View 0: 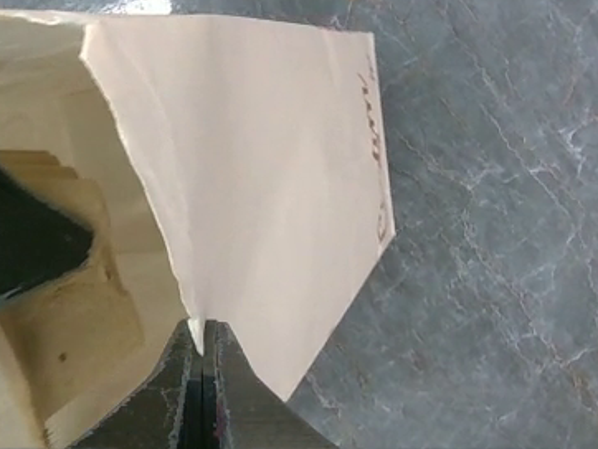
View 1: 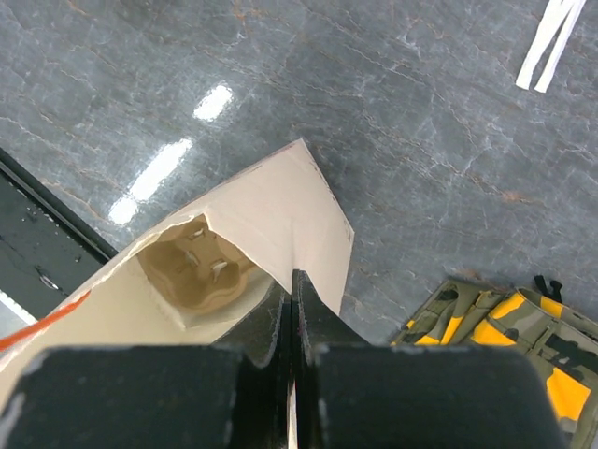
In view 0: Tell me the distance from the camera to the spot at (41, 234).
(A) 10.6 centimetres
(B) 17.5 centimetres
(B) 17.5 centimetres

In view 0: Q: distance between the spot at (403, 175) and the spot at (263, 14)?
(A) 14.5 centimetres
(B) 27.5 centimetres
(A) 14.5 centimetres

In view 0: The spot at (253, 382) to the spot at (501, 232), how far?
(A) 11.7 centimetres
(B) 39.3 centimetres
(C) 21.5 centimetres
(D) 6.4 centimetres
(B) 39.3 centimetres

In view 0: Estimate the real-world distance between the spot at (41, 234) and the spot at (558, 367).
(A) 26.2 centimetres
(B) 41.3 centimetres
(B) 41.3 centimetres

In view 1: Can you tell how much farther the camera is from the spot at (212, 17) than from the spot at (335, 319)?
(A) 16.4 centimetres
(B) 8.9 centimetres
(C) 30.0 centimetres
(C) 30.0 centimetres

